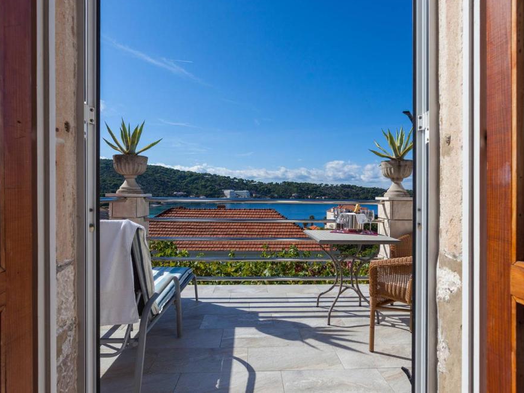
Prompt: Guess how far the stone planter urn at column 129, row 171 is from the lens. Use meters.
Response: The camera sees the stone planter urn at column 129, row 171 at a depth of 4.13 m.

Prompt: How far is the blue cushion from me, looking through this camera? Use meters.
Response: The photo places the blue cushion at a depth of 2.84 m.

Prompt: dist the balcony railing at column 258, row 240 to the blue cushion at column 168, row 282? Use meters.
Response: The balcony railing at column 258, row 240 and the blue cushion at column 168, row 282 are 1.41 m apart.

